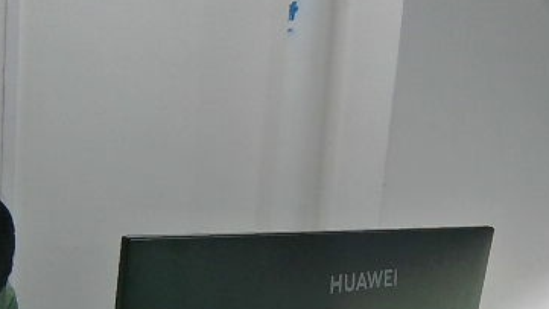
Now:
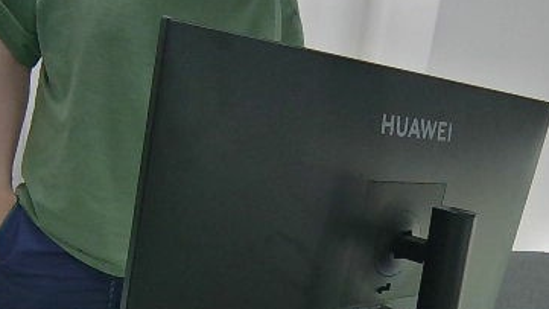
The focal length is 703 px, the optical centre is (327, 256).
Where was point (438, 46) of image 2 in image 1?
[395, 136]
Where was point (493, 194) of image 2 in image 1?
out of view
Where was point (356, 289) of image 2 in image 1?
out of view
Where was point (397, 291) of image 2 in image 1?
out of view
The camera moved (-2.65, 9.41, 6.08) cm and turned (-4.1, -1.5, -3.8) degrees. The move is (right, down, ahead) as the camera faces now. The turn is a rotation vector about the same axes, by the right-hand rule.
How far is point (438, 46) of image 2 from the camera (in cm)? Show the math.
Match in image 1: (395, 136)
Lens distortion: small
Without the rotation = (395, 136) rotated by (4.1, 1.5, 3.8) degrees = (424, 89)
Parallax in y = 89 - 46 = 43 px
Pixels from centre = 89 - 256 = -167 px
Depth = (focal length * move down - pixels from centre * move ahead) / parallax = (703 * 9.41 - (-167) * 6.08) / 43 = (6615.23 - (-1015.36)) / 43 = 7630.59 / 43 = 177.5 cm
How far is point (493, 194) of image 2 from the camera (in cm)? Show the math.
Match in image 1: out of view, so can't triangulate
Depth: about 78.0 cm
